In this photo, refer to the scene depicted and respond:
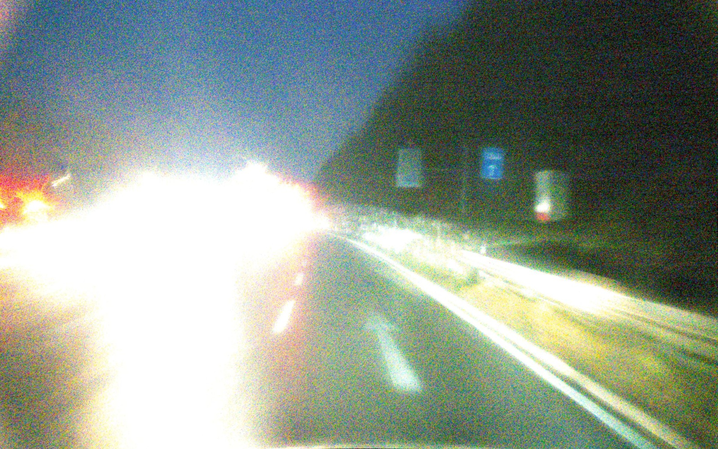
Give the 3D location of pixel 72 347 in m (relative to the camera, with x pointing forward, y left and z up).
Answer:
(7.08, 3.43, -1.41)

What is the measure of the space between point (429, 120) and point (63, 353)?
30.5 m

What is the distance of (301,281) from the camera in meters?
15.1

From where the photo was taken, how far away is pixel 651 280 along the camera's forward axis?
865 cm

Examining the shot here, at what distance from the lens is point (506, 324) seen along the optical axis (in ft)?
27.9

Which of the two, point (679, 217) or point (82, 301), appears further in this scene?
point (82, 301)

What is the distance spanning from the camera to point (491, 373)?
6162 millimetres

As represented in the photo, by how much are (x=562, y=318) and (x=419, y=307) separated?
3.71 metres

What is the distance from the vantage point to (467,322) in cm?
919

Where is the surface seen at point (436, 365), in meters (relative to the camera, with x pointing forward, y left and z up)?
(6.50, -0.77, -1.48)

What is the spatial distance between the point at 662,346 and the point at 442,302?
6.03 m

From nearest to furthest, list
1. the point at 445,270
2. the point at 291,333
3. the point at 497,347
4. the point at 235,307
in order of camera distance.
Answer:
the point at 497,347 < the point at 291,333 < the point at 235,307 < the point at 445,270

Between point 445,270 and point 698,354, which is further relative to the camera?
point 445,270

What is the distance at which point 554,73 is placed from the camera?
17.4 m

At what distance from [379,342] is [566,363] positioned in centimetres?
236

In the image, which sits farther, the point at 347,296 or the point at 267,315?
the point at 347,296

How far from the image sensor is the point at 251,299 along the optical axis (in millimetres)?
11414

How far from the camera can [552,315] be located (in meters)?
7.39

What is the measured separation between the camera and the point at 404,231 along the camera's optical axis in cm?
2535

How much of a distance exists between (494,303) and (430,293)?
3769 mm

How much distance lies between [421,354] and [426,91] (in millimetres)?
29351

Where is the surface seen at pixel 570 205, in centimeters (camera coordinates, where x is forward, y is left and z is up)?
(1605, -546, 39)

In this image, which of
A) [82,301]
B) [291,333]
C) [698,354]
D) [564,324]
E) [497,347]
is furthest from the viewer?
[82,301]
